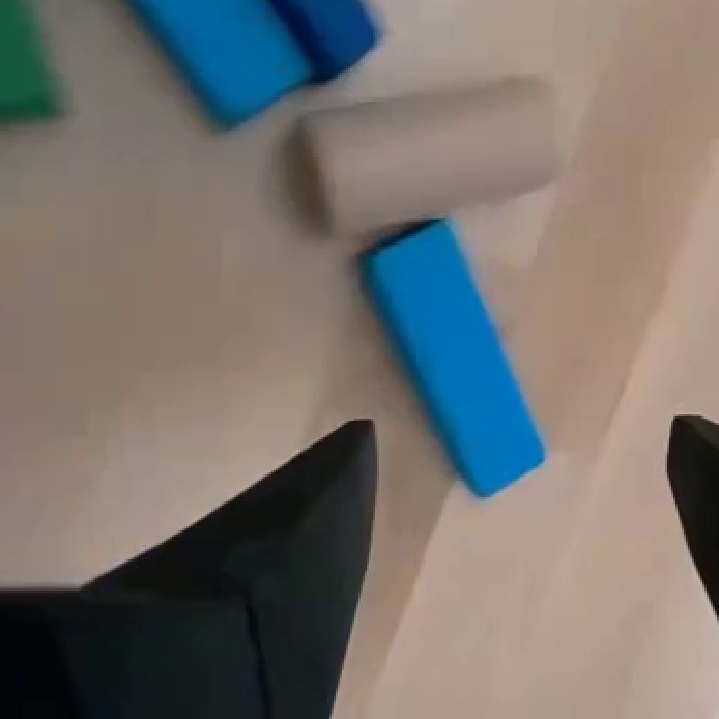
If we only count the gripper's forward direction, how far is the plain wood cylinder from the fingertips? ~66 millimetres
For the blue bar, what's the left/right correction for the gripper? 10 millimetres to the left
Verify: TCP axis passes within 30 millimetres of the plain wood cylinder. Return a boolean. false
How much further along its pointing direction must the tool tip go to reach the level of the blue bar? ~72 millimetres
